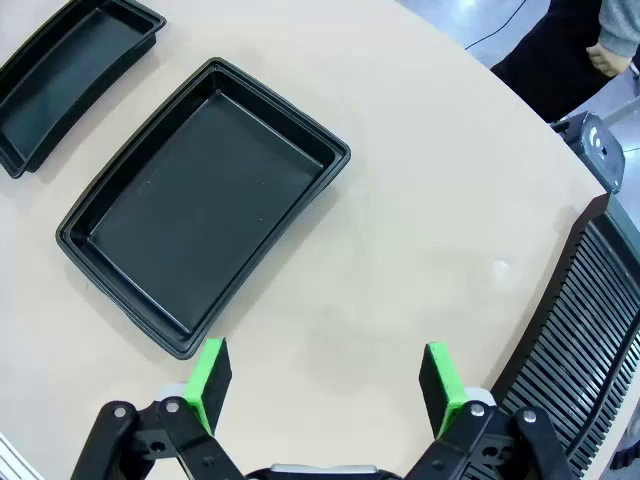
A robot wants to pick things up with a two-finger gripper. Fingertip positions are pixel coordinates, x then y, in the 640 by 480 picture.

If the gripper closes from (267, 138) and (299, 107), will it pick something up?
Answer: Yes

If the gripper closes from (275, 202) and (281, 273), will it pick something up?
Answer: No

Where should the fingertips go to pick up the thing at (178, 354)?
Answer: [[120, 136], [165, 173]]

